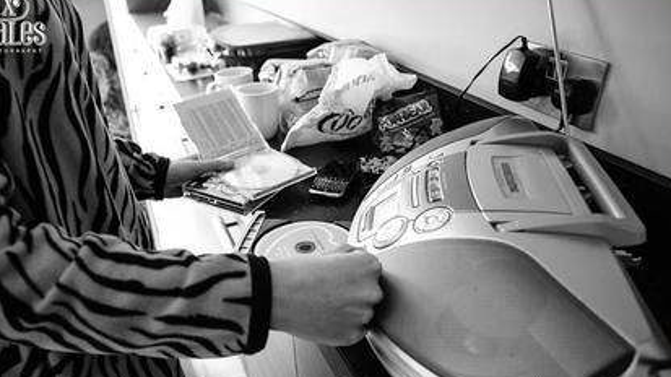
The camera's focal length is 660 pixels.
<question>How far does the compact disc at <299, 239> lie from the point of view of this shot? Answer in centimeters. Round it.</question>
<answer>about 78 cm</answer>
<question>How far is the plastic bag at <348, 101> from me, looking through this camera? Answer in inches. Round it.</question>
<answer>about 40 in</answer>
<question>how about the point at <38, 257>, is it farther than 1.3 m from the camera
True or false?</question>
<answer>false</answer>
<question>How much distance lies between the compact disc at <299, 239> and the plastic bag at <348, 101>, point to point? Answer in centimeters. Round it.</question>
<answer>about 31 cm</answer>
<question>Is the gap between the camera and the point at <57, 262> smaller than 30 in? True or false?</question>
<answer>true</answer>
